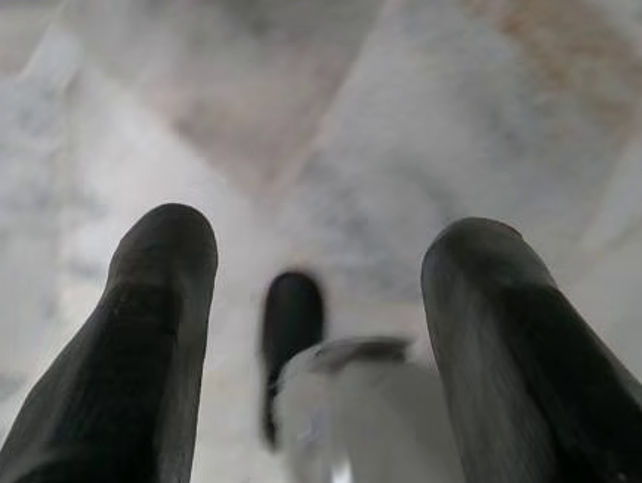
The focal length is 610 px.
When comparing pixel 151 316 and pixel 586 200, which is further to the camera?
pixel 586 200

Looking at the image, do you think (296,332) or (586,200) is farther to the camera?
(586,200)

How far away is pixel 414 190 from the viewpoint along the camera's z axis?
0.664 metres

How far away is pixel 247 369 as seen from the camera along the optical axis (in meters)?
0.652

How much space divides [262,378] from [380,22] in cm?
40.9

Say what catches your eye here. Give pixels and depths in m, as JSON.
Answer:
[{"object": "marble floor", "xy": [243, 37], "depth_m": 0.642}]

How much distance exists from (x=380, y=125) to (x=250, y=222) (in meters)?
0.177

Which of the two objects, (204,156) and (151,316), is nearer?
(151,316)

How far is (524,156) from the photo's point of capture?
0.676m

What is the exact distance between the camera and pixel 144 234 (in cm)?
9.0

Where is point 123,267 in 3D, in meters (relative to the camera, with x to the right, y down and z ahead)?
(-0.027, 0.004, 0.079)

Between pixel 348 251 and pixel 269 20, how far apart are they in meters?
0.265

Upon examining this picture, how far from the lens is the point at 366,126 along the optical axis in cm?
65.7

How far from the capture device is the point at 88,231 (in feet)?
2.083

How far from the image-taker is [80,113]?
63.0cm

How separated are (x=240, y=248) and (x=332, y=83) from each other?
20.5 centimetres

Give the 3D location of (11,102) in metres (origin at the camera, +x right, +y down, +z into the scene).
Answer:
(-0.337, -0.150, 0.625)

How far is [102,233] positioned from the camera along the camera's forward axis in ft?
2.086
